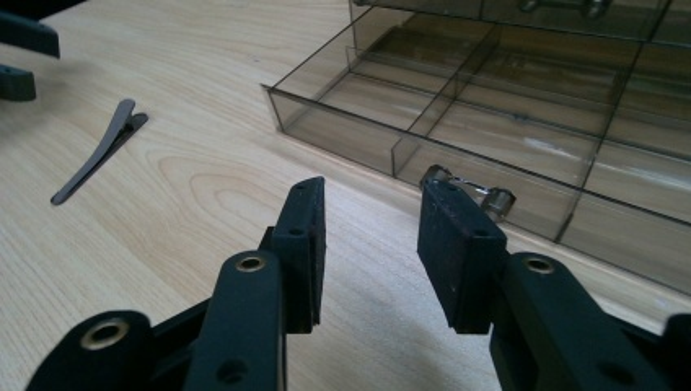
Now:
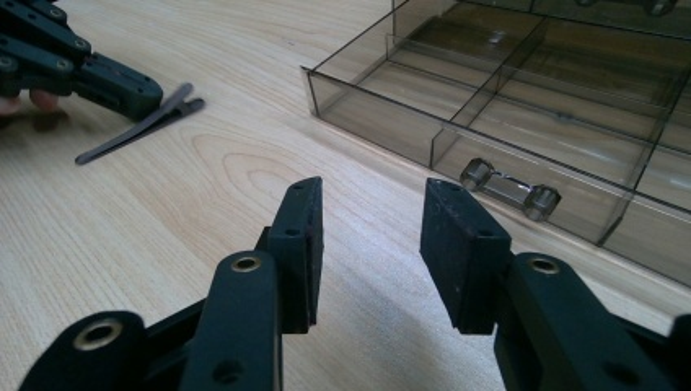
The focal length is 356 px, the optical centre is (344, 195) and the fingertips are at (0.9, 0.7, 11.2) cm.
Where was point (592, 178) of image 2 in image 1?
[542, 179]
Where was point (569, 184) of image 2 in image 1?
[521, 185]
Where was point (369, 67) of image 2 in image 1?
[332, 80]
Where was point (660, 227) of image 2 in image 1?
[611, 219]
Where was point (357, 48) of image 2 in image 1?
[319, 61]
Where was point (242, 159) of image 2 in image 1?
[209, 180]
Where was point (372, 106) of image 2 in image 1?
[335, 119]
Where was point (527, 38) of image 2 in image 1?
[480, 44]
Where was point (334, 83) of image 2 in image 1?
[295, 100]
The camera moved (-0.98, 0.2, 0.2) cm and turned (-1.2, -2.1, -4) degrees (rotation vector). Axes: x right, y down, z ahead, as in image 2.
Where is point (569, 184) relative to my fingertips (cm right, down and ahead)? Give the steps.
In image 1: (521, 185)
Lens distortion: small
Without the rotation = (521, 185) rotated by (1.2, 2.1, 4) degrees = (538, 190)
Shift in x = 538 − 569 = -31 px
Pixels from centre = 538 − 344 = 194 px
Depth = (focal length × move right − pixels from centre × move ahead) ÷ shift = (356 × (-0.98) − 194 × 0.2) ÷ (-31) = (-348.88 − 38.8) ÷ (-31) = -387.68 ÷ (-31) = 12.5 cm
Right of the camera = (x − centre x) × depth ÷ focal length = (569 − 344) × 12.5 ÷ 356 = 7.9 cm
Down from the camera = (y − centre y) × depth ÷ focal length = (184 − 195) × 12.5 ÷ 356 = -0.4 cm
Offset = (right, down, depth) − fingertips = (7.9, -0.4, 12.5) − (0.9, 0.7, 11.2) = (7.0, -1.1, 1.3) cm
Between the fingers? no
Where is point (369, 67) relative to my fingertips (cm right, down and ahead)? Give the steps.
In image 1: (332, 80)
Lens distortion: small
Without the rotation = (332, 80) rotated by (1.2, 2.1, 4) degrees = (353, 72)
Shift in x = 353 − 369 = -16 px
Pixels from centre = 353 − 344 = 9 px
Depth = (focal length × move right − pixels from centre × move ahead) ÷ shift = (356 × (-0.98) − 9 × 0.2) ÷ (-16) = (-348.88 − 1.8) ÷ (-16) = -350.68 ÷ (-16) = 21.9 cm
Right of the camera = (x − centre x) × depth ÷ focal length = (369 − 344) × 21.9 ÷ 356 = 1.5 cm
Down from the camera = (y − centre y) × depth ÷ focal length = (67 − 195) × 21.9 ÷ 356 = -7.9 cm
Offset = (right, down, depth) − fingertips = (1.5, -7.9, 21.9) − (0.9, 0.7, 11.2) = (0.6, -8.6, 10.7) cm
Between the fingers? no
